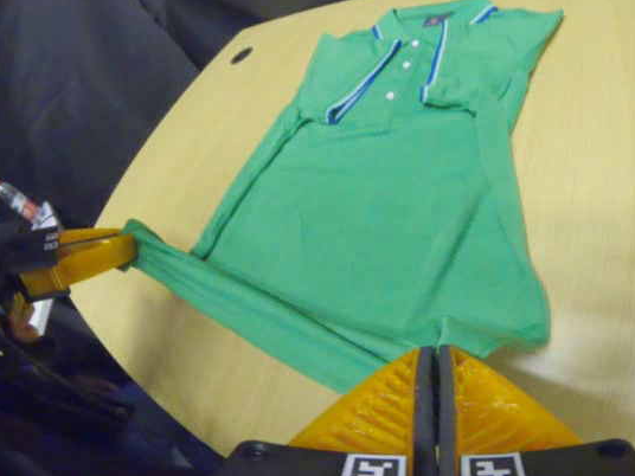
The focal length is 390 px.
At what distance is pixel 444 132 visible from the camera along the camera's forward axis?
310mm

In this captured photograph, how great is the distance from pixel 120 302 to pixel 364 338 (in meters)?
0.393

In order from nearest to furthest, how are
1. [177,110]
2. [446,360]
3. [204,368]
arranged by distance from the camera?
[446,360] → [204,368] → [177,110]

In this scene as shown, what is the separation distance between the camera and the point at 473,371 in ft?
0.386

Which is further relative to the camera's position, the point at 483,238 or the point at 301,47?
the point at 301,47

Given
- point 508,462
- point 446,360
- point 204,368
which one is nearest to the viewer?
point 508,462

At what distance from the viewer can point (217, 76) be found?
0.702m

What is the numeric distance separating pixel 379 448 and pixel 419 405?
0.079ft

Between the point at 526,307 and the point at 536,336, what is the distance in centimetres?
2.3

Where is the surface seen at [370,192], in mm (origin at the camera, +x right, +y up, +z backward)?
(45, 45, -326)

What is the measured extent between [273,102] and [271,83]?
2.63 inches

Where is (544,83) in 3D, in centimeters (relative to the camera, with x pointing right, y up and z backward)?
(20.3, 16.1, -27.7)

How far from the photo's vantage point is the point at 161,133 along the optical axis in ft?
2.281

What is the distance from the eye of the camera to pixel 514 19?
1.097 feet

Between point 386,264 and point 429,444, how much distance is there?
0.206 m

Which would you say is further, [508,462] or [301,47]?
[301,47]

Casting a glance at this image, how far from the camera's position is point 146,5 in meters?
0.777

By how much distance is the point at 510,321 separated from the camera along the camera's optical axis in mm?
211

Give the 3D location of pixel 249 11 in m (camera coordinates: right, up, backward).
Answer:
(-0.200, 0.567, -0.726)

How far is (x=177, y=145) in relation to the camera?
616 mm

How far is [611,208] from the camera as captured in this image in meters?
0.200
